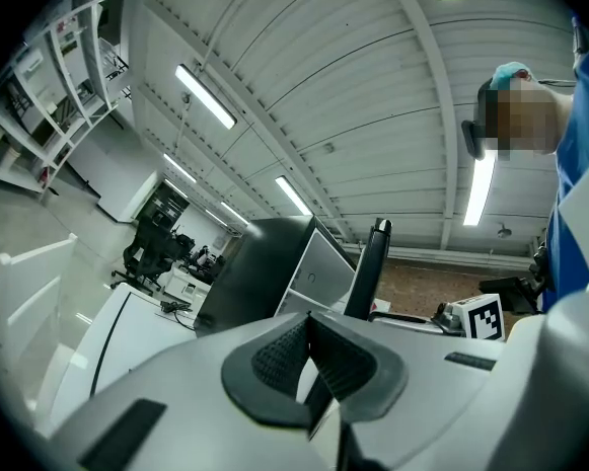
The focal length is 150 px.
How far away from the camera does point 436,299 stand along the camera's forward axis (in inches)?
73.79

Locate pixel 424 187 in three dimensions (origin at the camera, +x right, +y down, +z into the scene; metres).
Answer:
(1.730, -0.655, 1.610)

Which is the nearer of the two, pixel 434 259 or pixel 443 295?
pixel 443 295

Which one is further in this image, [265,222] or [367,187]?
[367,187]

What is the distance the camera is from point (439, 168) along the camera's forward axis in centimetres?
128.5

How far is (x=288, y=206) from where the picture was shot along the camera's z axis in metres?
3.777

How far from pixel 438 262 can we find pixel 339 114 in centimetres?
293.2

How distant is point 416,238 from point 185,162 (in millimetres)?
6367

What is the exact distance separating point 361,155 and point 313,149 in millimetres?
684

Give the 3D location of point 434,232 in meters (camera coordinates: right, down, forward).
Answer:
(2.464, -0.062, 2.099)

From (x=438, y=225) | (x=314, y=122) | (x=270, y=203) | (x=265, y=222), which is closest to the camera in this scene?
(x=265, y=222)

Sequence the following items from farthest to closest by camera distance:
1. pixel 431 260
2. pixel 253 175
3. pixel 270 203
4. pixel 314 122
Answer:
1. pixel 270 203
2. pixel 253 175
3. pixel 431 260
4. pixel 314 122

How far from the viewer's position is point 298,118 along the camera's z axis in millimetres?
1692

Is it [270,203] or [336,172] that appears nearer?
[336,172]

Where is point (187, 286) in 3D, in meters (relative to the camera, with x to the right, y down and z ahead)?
(-2.022, 0.936, 2.507)

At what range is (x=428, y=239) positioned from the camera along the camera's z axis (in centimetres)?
231.5

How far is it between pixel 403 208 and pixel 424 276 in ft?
4.459

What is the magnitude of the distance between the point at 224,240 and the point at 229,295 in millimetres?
5743

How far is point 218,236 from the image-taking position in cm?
554.0

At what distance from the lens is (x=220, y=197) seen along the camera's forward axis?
4.844 metres

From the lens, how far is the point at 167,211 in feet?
14.489

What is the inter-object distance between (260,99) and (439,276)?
3997 mm

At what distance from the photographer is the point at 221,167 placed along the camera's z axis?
328.6 cm
